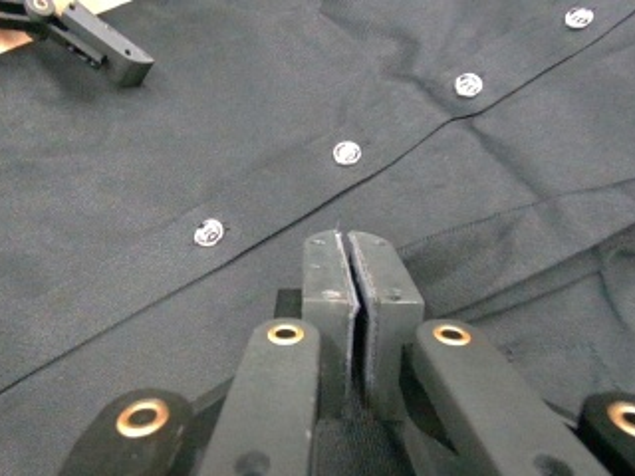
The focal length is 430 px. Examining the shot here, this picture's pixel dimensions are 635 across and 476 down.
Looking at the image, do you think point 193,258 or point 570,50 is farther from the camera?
point 570,50

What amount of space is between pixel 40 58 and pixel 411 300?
245mm

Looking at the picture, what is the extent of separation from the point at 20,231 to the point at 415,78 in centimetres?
18.2

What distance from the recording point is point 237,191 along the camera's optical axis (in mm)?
173

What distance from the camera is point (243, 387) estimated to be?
60 millimetres

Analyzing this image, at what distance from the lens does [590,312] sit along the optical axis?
14.2cm

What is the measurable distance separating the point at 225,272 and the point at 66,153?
0.333 ft

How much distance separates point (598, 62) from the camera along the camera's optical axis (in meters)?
0.20

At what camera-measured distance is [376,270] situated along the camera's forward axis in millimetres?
91

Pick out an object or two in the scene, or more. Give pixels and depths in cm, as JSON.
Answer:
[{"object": "buttons", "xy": [346, 153], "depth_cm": 17.8}]

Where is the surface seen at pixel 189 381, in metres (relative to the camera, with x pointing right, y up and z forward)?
(-0.042, -0.047, 0.140)

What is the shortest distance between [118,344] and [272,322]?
9.6 cm

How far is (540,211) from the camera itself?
0.522ft

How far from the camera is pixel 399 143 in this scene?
7.04 inches

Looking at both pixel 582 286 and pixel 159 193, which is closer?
pixel 582 286

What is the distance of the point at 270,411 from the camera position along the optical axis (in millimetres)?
55

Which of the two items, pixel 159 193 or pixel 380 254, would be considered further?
pixel 159 193

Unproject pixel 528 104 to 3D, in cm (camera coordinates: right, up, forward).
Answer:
(9.1, 5.8, 18.7)
